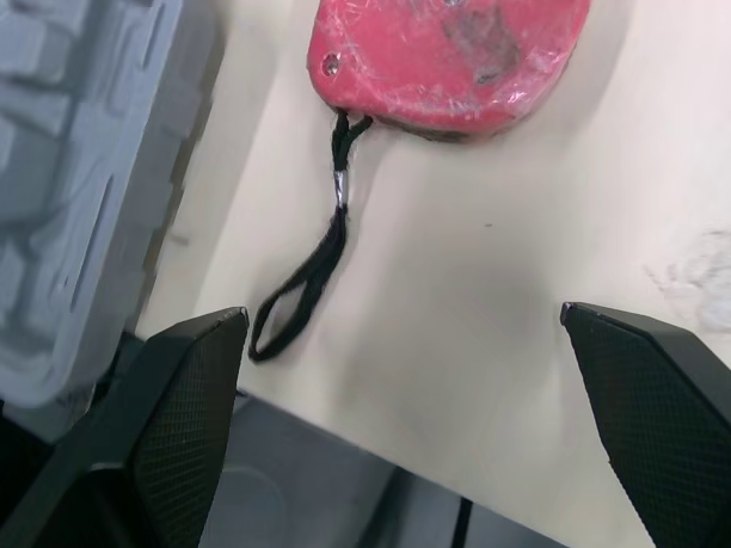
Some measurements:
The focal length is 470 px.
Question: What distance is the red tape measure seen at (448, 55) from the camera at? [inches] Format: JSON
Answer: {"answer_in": 3.9}

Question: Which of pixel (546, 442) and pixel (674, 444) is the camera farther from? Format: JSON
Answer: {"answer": "pixel (546, 442)"}

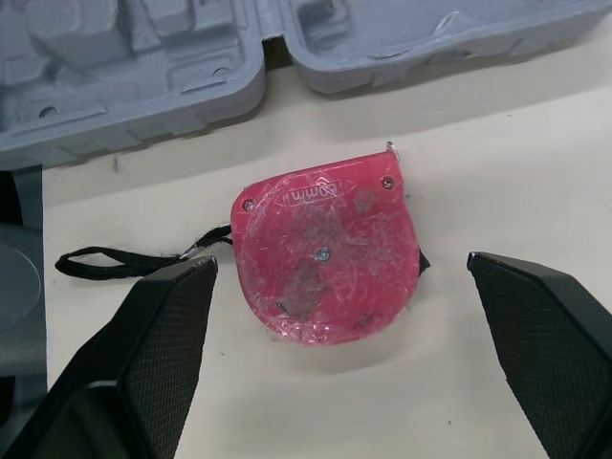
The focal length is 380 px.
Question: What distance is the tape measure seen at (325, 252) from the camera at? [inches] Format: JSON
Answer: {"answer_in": 4.6}

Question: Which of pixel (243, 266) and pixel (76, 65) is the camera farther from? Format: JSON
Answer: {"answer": "pixel (76, 65)"}

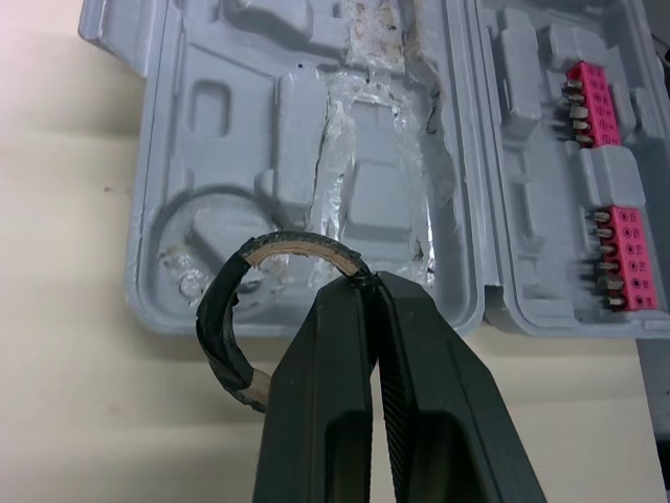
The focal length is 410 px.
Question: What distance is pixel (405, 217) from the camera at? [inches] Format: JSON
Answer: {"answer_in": 6.4}

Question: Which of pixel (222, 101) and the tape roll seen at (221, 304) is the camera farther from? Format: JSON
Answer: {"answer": "pixel (222, 101)"}

